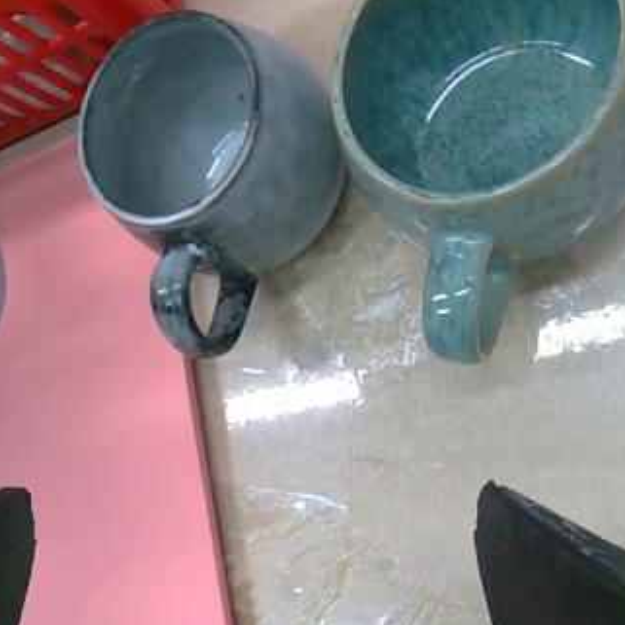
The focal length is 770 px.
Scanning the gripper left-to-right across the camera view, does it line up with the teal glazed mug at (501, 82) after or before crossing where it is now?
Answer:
after
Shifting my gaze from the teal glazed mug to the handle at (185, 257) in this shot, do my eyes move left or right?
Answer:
left
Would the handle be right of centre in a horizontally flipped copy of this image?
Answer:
yes
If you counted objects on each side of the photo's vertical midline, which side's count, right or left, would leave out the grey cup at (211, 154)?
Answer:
right
